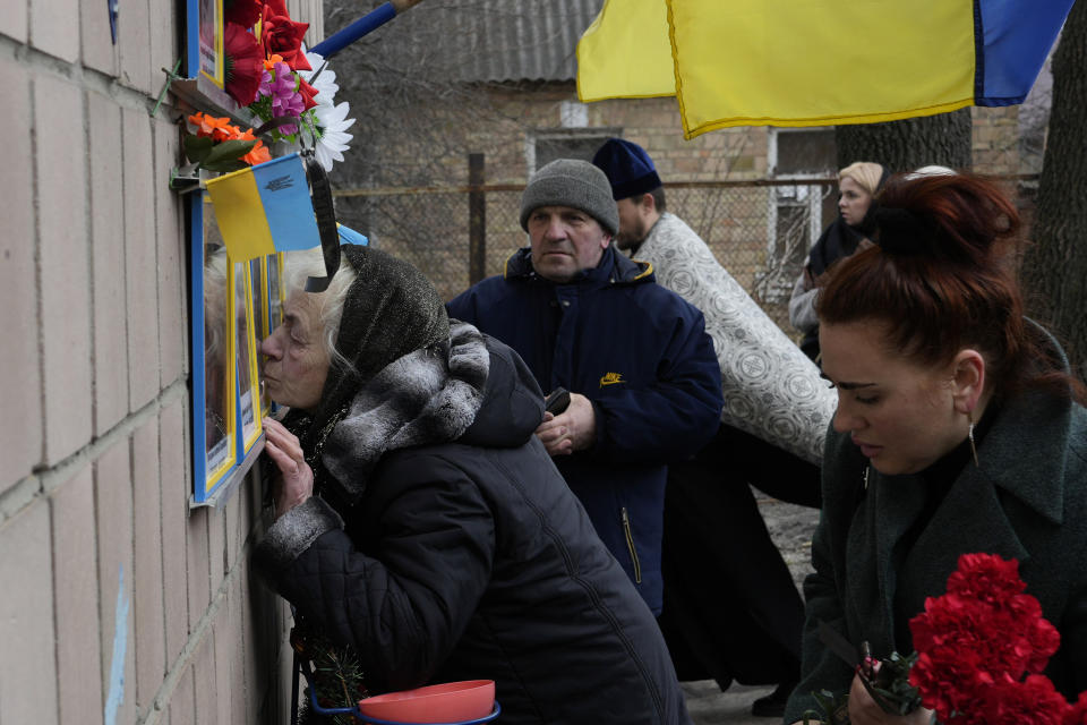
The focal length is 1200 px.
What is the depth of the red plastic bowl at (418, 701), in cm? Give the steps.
Edge pixels: (360, 713), (495, 696)
Real size ≈ 22.5 cm
Apparent size = sqrt((495 - 360)^2 + (713 - 696)^2) = 136 px
Distance = focal length * real size / apparent size = 1200 * 22.5 / 136 = 198.5 cm
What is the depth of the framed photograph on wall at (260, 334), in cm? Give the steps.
Edge pixels: (256, 258), (266, 412)
Real size ≈ 28.7 cm
Apparent size = sqrt((266 - 256)^2 + (412 - 258)^2) = 154 px
Distance = focal length * real size / apparent size = 1200 * 28.7 / 154 = 223.6 cm
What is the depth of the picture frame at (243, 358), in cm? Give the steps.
Edge pixels: (237, 263), (254, 444)
Real size ≈ 30.3 cm
Apparent size = sqrt((254 - 237)^2 + (444 - 263)^2) = 182 px
Distance = focal length * real size / apparent size = 1200 * 30.3 / 182 = 199.8 cm
